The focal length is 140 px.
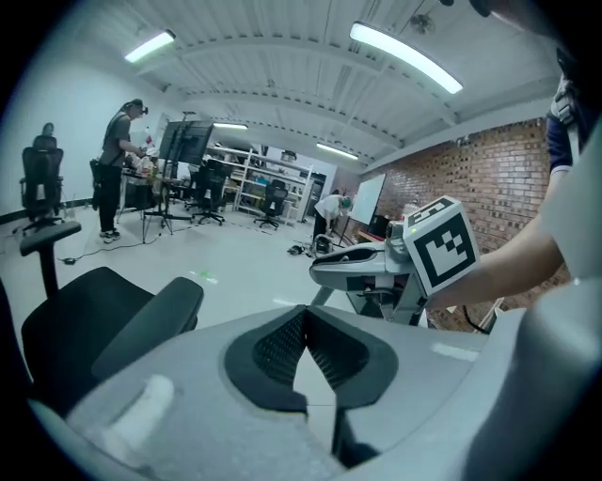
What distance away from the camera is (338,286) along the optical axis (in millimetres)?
170

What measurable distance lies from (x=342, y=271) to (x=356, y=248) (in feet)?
0.17

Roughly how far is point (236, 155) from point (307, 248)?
380.6 centimetres

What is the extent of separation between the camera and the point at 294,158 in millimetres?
3914

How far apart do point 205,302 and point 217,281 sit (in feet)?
0.89

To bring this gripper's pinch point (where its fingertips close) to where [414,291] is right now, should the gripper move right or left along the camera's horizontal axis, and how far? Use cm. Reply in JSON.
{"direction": "right", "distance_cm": 10.9}

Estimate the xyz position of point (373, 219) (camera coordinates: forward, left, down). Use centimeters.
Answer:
(232.2, -124.5, -30.8)

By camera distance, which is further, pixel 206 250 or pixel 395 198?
pixel 395 198

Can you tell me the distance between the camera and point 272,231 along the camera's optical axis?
3.11 m

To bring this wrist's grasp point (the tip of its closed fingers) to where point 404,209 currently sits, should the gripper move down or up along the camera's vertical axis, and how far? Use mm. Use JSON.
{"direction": "up", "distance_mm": 440}

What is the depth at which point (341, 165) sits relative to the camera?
425.7 cm

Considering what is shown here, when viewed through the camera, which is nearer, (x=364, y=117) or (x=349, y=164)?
(x=364, y=117)

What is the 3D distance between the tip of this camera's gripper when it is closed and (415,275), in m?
0.10

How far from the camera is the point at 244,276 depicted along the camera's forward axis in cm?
130.2

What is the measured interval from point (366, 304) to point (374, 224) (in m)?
1.43

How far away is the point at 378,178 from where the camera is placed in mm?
2149

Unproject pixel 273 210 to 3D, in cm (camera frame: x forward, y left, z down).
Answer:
(313.5, 66.9, -59.0)

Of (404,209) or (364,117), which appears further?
(364,117)

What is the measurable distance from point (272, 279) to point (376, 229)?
1.85 m

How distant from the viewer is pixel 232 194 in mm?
4052

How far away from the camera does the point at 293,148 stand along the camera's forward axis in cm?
415.9

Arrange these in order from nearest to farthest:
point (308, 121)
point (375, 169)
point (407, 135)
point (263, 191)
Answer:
point (407, 135), point (308, 121), point (375, 169), point (263, 191)

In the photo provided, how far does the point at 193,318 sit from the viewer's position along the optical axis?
0.577ft

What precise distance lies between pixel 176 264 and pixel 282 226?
2982 mm

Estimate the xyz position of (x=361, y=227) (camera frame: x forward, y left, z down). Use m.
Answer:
(2.783, -1.209, -0.187)

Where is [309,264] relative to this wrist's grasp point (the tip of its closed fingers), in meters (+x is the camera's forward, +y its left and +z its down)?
(1.955, -0.097, 0.356)

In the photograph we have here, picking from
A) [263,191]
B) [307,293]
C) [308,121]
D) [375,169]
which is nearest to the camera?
[307,293]
